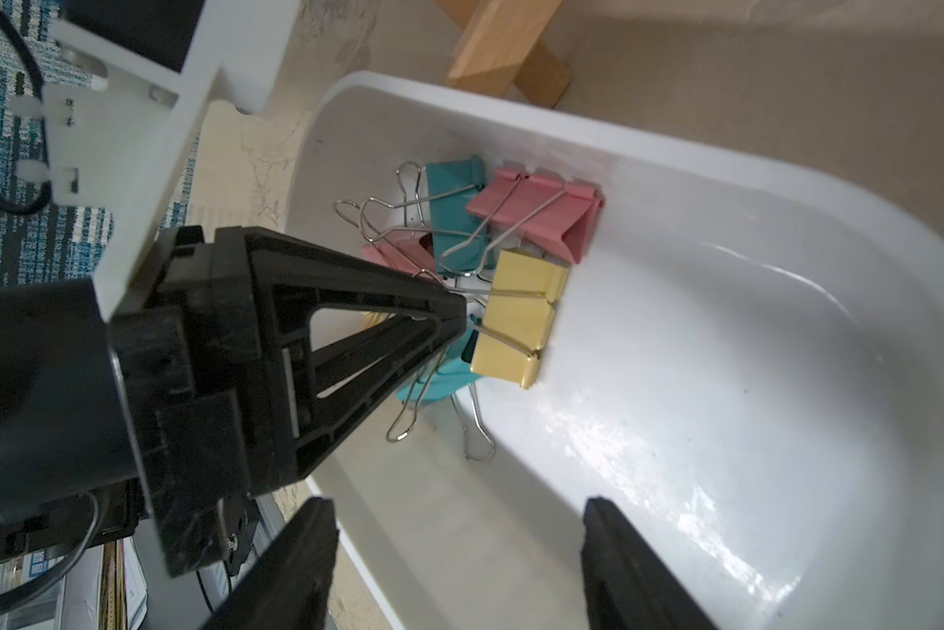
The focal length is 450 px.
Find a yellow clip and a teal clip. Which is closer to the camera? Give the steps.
Yellow clip: at (520, 317), depth ≈ 18.5 cm
Teal clip: at (454, 180), depth ≈ 20.9 cm
Compare the depths: 18.5 < 20.9
Answer: yellow clip
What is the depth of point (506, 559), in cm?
18.2
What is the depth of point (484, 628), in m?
0.16
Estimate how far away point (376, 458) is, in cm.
21.5
